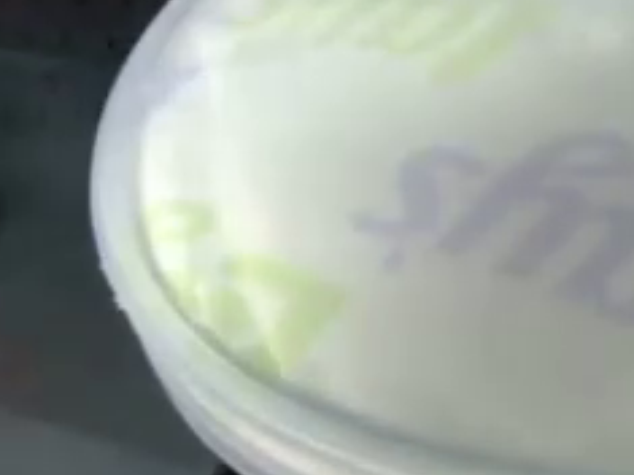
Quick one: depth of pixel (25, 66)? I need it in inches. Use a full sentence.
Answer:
The distance from the camera to pixel (25, 66) is 18.1 in.
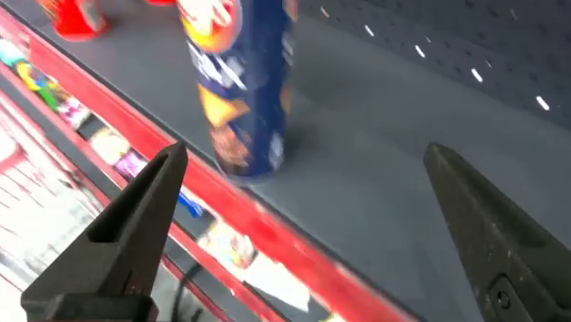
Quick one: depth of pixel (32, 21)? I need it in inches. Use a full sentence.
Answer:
The distance from the camera to pixel (32, 21) is 15.9 in.
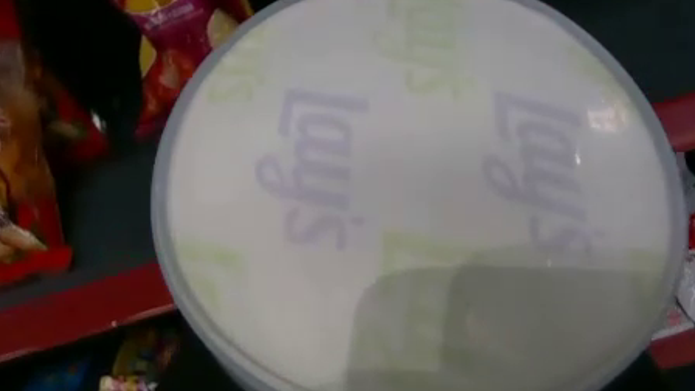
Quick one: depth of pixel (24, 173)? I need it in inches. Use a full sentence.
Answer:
The distance from the camera to pixel (24, 173) is 15.6 in.
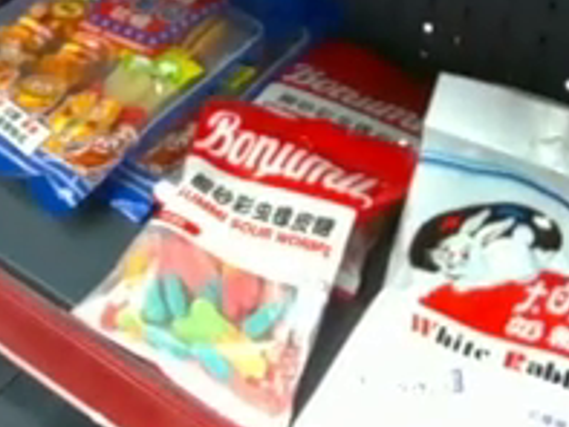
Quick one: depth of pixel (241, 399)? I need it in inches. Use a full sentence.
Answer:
The distance from the camera to pixel (241, 399) is 17.9 in.
